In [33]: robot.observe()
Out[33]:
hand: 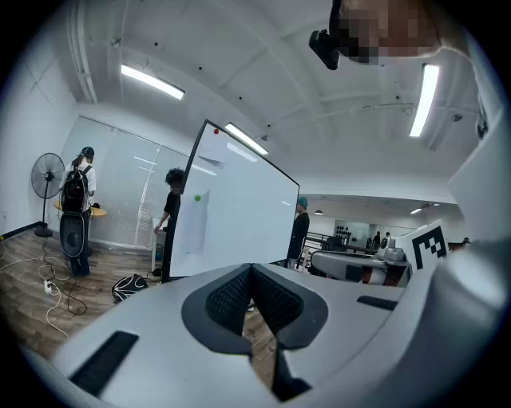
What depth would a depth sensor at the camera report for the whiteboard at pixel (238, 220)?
0.77 m
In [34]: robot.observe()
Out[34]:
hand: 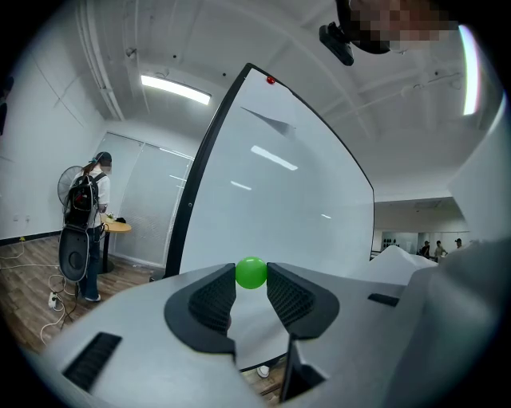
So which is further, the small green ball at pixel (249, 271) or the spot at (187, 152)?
the spot at (187, 152)
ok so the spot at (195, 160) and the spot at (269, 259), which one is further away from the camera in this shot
the spot at (269, 259)
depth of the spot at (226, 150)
0.20 m
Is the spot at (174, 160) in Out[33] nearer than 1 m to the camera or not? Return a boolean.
false
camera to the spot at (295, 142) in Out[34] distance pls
0.28 m
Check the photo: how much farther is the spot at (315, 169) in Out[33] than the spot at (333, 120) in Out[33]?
1.52 m
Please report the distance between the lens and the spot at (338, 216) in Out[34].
0.37 m
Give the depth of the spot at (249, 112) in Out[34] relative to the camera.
0.23 m
